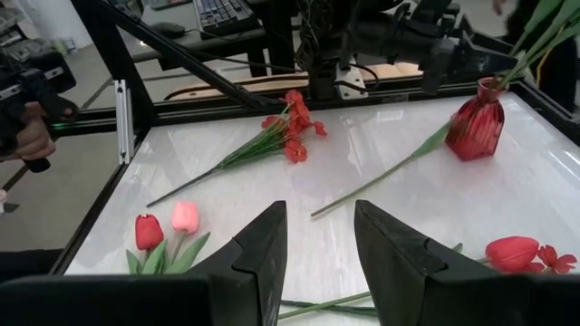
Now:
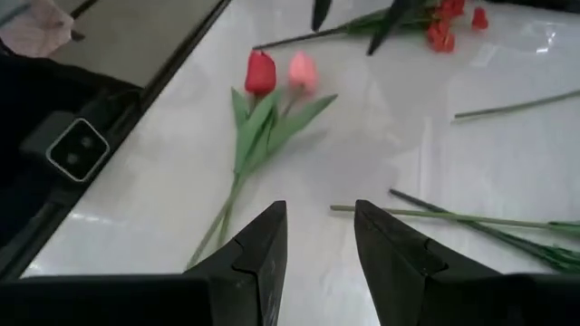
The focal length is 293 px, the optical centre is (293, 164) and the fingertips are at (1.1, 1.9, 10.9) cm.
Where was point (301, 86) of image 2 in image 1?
[185, 230]
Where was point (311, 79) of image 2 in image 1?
[193, 221]
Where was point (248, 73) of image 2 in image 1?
[137, 236]
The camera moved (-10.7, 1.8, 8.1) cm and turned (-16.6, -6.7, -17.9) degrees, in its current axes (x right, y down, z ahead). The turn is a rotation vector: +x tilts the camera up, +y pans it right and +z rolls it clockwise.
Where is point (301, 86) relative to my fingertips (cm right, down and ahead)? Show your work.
Same point in image 1: (185, 230)
Lens distortion: small
Corrected for the turn = (185, 230) rotated by (16.6, 6.7, 17.9) degrees = (221, 115)
Disparity in x = 221 - 301 = -80 px
Pixels from centre = 221 - 293 = -72 px
Depth = (focal length · move right - pixels from centre · move ahead) / disparity = (293 · (-10.7) - (-72) · 8.1) / (-80) = (-3135.1 - (-583.2)) / (-80) = -2551.9 / (-80) = 31.9 cm
Right of the camera = (x - centre x) · depth / focal length = (301 - 293) · 31.9 / 293 = 0.9 cm
Down from the camera = (y - centre y) · depth / focal length = (86 - 164) · 31.9 / 293 = -8.5 cm
Offset = (right, down, depth) - fingertips = (0.9, -8.5, 31.9) - (1.1, 1.9, 10.9) = (-0.2, -10.4, 21.0) cm
If I closed now, would that point be between the fingertips? no
